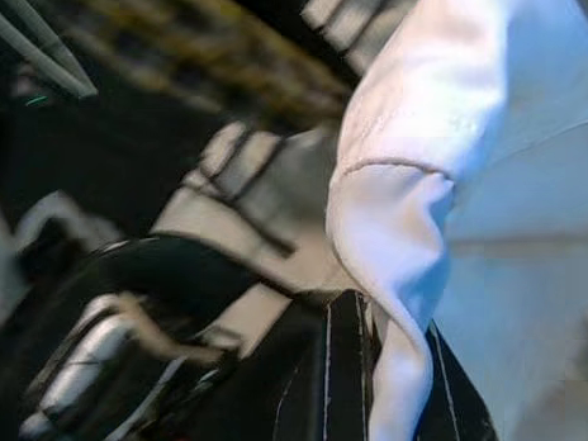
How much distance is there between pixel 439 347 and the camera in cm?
7.3

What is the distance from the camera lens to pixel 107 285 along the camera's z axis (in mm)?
606

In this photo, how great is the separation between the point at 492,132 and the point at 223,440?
84.6 centimetres

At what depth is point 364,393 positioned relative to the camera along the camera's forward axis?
7.0cm

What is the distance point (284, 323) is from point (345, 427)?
765 millimetres

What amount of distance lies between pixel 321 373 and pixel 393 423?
0.040 ft

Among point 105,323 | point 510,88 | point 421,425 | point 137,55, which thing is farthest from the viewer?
point 137,55

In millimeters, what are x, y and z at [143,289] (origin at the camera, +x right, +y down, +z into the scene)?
(-180, 83, 624)

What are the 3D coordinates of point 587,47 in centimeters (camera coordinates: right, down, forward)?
(7.0, -4.1, 11.9)

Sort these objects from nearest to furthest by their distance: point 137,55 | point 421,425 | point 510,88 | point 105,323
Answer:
point 421,425 → point 510,88 → point 105,323 → point 137,55

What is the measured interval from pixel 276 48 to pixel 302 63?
2.37 inches

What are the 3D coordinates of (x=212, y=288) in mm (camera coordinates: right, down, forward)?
(-102, 85, 650)

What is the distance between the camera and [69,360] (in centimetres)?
59.8

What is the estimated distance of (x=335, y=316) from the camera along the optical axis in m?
0.08

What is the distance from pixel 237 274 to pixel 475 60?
574 mm

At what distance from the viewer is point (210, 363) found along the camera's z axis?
0.64 m

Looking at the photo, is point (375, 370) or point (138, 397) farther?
point (138, 397)

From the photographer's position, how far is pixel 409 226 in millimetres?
76

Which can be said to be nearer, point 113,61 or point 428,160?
point 428,160

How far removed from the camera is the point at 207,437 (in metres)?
0.85

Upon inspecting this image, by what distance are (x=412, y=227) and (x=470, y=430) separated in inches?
1.14

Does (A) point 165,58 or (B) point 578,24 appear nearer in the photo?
(B) point 578,24

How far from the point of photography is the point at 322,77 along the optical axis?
3.293 ft
